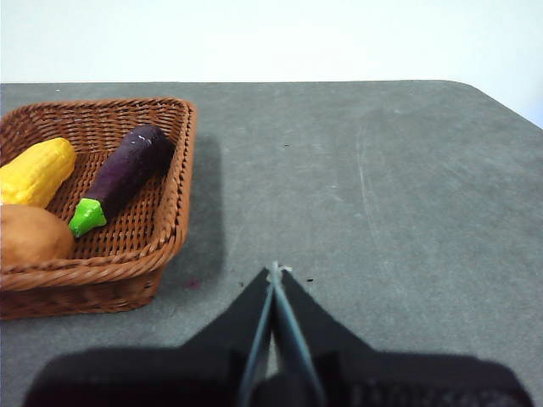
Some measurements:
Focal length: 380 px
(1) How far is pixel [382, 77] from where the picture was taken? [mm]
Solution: Approx. 713 mm.
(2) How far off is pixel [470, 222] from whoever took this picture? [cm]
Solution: Approx. 35.5 cm.
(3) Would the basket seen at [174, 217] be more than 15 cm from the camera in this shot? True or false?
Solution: True.
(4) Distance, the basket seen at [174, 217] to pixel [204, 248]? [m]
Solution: Approx. 0.060 m.
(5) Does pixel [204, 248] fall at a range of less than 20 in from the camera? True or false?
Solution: True.
